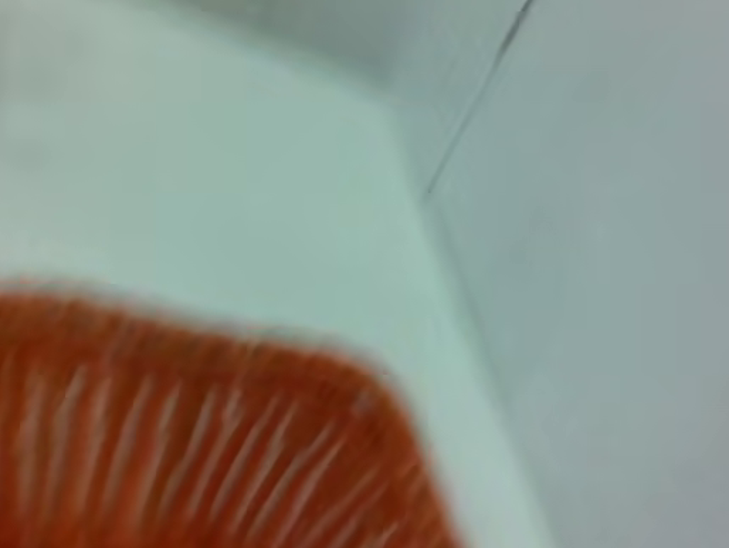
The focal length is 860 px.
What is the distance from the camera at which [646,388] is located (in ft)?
1.32

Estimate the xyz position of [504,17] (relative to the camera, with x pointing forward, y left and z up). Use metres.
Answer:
(0.601, -0.097, 0.179)

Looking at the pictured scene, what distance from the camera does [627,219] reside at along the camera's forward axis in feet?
1.44

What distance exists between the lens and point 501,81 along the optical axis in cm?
59.1

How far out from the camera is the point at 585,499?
428 mm

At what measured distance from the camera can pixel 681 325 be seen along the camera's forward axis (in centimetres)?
38.8

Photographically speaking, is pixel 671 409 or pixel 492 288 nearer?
pixel 671 409

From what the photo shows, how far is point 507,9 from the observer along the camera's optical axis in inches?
23.57

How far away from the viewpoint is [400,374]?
1.617 feet

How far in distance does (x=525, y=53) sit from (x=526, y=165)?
0.08m

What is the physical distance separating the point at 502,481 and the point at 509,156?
0.21 metres

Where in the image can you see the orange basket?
(141, 460)

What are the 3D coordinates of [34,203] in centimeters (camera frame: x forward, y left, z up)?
(48.1, 18.5, 3.9)

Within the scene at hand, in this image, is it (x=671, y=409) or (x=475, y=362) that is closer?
(x=671, y=409)

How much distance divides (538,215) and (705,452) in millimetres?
193

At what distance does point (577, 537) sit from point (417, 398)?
11.1 cm

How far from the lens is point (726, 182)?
15.14 inches
